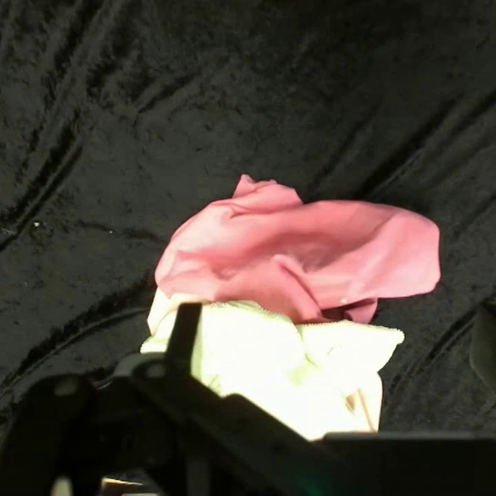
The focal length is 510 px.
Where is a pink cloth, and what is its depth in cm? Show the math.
Location: (311, 259)
Endpoints: (178, 229), (435, 283)
Size in the image = √((435 − 178)² + (283 − 229)²) = 263 px
Actual size ≈ 24.4 cm
Depth = focal length × actual size ÷ size in the image = 510 × 24.4 ÷ 263 = 47.3 cm
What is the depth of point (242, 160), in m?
0.499
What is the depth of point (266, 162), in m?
0.500
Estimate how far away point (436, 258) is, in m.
0.442
